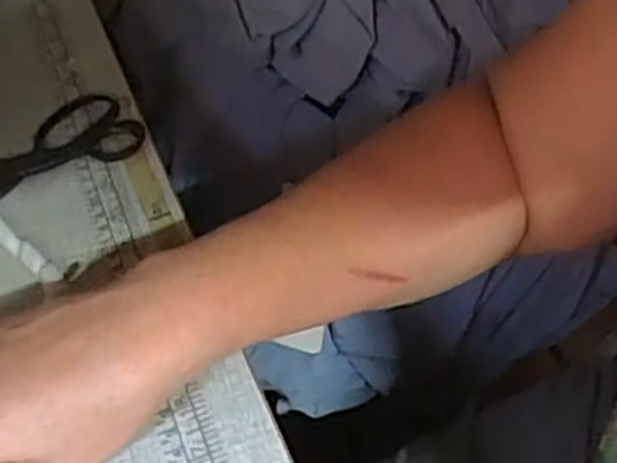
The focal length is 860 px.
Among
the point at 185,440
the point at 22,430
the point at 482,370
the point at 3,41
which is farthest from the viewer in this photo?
the point at 482,370

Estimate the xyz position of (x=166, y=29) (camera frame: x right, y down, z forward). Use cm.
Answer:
(-10.3, -14.6, 63.1)

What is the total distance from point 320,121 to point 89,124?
0.563ft

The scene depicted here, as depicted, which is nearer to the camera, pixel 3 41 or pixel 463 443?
pixel 463 443

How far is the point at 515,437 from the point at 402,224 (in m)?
0.202

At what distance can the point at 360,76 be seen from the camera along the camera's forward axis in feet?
1.911

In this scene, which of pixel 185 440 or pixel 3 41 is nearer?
pixel 185 440

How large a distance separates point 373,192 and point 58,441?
16.0 centimetres

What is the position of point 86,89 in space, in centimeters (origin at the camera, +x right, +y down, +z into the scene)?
(-13.6, -8.7, 53.0)

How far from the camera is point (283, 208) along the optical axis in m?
0.360

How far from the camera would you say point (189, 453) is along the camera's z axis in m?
0.350

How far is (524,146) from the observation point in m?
0.371

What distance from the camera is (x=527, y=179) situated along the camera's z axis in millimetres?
381

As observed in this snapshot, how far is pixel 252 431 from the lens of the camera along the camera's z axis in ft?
1.160

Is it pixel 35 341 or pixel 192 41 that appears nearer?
pixel 35 341

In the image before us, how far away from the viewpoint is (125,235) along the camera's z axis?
0.439m

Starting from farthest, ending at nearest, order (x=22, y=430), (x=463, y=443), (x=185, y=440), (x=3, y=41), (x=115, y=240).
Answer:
(x=3, y=41) > (x=463, y=443) > (x=115, y=240) > (x=185, y=440) > (x=22, y=430)

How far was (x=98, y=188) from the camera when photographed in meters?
0.463

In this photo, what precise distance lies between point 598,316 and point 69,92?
451 mm

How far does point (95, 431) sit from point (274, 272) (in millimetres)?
88

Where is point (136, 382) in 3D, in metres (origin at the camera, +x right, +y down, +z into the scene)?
(-0.062, 0.054, 0.310)

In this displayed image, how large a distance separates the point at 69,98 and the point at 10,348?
0.251 m

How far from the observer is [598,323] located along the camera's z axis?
2.302ft
